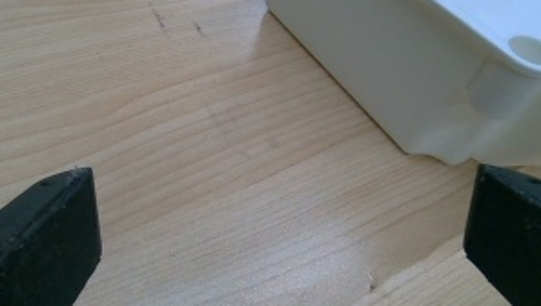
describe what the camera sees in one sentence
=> A light wood-grain surface with part of a white plastic container at the upper right, and the dark gripper fingers showing at the lower left and right edges.
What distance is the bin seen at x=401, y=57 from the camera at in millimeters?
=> 179
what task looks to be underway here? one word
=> Unclear
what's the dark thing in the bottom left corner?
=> It's one of the gripper's black fingers.
